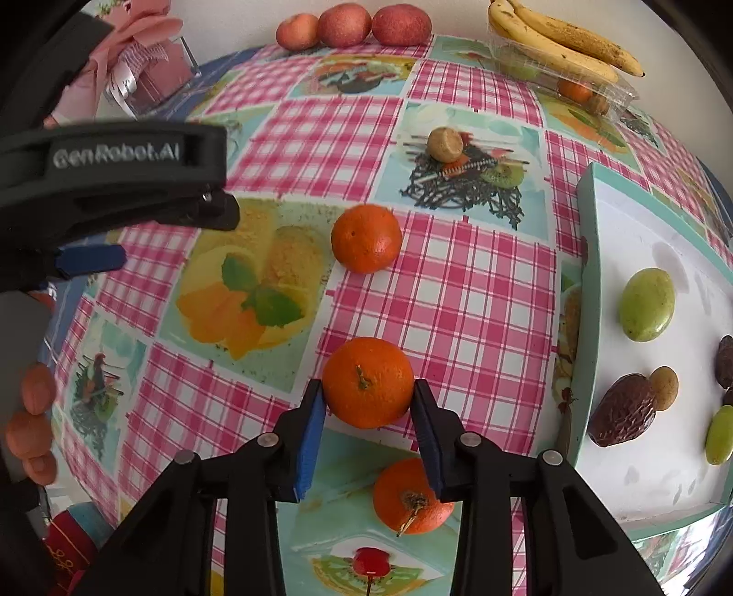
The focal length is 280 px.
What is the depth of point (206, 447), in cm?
13.2
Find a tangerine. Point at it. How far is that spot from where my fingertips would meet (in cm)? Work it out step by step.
Where the fingertips would meet: pixel (367, 392), depth ~ 12.9 cm
Tangerine: pixel (367, 381), depth ~ 10.3 cm
Forward = object depth - fingertip depth = 10.3 - 12.9 = -2.6 cm
Right of the fingertips ~ 0.0 cm
Down from the fingertips ~ -1.2 cm
Distance = sqrt(forward**2 + right**2 + down**2) = sqrt((-2.6)**2 + 0.0**2 + (-1.2)**2) = 2.9 cm
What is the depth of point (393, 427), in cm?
12.8
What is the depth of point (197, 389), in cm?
14.4
